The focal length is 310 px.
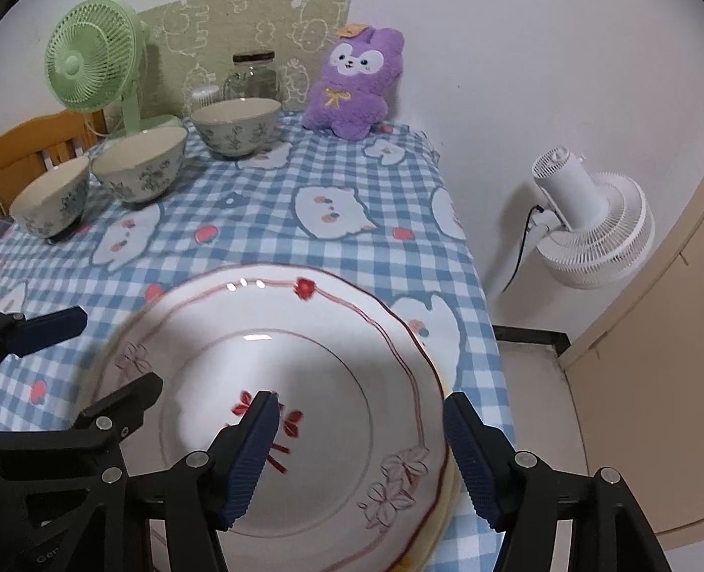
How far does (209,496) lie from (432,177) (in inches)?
16.23

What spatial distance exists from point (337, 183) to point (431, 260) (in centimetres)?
15.6

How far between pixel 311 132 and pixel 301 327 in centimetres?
40.3

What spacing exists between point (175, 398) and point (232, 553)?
0.087 meters

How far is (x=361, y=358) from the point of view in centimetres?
16.1

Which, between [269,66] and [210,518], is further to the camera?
[269,66]

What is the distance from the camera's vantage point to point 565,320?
40.37 inches

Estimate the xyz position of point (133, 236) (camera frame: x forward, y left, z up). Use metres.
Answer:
(0.267, 0.230, 0.059)

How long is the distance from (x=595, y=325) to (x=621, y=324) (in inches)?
5.32

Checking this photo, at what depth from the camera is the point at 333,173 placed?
37.9 centimetres

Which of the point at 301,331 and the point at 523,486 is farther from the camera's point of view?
the point at 301,331

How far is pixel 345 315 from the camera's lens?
0.168 metres

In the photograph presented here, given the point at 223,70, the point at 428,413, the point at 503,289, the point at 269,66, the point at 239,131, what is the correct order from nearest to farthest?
the point at 428,413, the point at 239,131, the point at 269,66, the point at 223,70, the point at 503,289

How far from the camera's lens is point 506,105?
50.4 centimetres

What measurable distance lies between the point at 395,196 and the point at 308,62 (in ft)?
1.186

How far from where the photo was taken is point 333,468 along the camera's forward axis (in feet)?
0.432

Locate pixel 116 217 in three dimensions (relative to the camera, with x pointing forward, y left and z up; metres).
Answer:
(0.288, 0.279, 0.090)

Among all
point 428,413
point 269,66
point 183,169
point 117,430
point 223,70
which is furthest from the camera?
point 223,70

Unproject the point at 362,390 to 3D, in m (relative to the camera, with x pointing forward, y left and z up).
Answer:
(0.156, -0.005, -0.054)

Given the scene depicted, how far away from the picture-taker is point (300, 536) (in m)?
0.104

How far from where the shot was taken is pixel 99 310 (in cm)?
20.3

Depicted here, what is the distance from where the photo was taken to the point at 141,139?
0.303 meters

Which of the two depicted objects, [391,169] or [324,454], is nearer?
[324,454]
